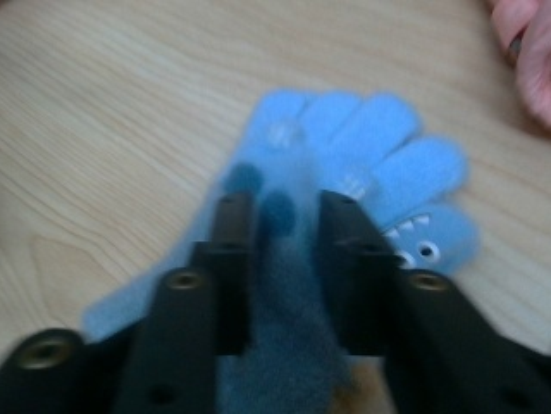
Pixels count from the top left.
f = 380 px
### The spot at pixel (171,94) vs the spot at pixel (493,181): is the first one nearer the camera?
no

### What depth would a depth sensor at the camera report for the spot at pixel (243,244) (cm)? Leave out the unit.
7.6

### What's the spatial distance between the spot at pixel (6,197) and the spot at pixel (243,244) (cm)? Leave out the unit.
12.6

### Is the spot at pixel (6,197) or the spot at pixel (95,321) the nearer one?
spot at pixel (95,321)

